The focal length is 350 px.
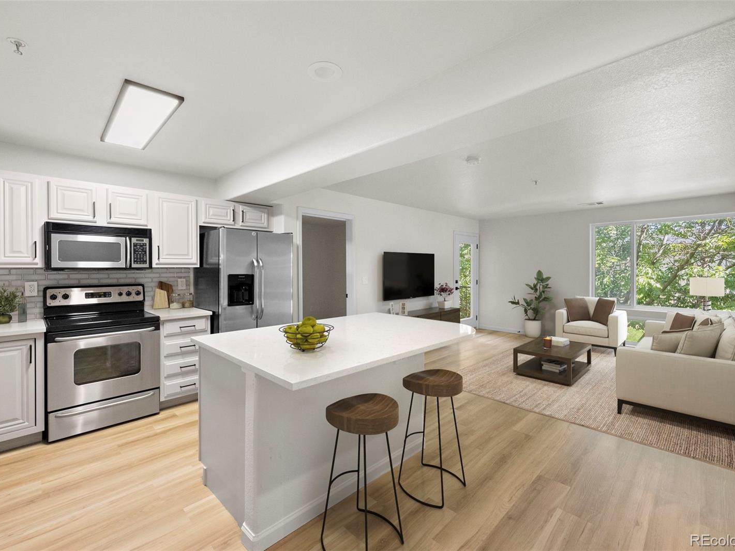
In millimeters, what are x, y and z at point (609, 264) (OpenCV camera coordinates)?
(4231, -195, 6279)

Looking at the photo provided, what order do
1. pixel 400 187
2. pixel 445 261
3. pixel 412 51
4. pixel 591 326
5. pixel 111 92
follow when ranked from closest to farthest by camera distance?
pixel 412 51 < pixel 111 92 < pixel 400 187 < pixel 591 326 < pixel 445 261

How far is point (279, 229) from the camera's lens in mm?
4173

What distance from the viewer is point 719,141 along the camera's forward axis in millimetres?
3013

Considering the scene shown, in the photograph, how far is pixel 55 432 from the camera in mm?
2731

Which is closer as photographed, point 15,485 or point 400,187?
point 15,485

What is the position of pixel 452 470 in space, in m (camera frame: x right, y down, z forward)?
(0.56, 1.29, 2.35)

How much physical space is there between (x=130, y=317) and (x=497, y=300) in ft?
21.8

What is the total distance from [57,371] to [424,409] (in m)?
2.88

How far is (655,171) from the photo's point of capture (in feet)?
12.8

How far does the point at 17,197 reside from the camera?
2.74 m

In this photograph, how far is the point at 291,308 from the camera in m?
3.96

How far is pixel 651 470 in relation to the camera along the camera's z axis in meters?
2.43

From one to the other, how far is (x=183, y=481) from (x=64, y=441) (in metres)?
1.34

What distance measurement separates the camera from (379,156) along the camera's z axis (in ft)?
7.89

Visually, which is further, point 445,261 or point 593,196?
point 445,261

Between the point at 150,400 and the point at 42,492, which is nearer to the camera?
the point at 42,492

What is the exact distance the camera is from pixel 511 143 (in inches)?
120

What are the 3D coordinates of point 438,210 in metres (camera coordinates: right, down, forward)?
(1.29, -1.19, 6.50)

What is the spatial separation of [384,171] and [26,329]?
132 inches

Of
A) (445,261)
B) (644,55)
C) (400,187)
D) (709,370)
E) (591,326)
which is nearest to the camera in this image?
(644,55)

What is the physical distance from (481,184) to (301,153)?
2578 mm

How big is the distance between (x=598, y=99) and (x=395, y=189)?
3.19 meters
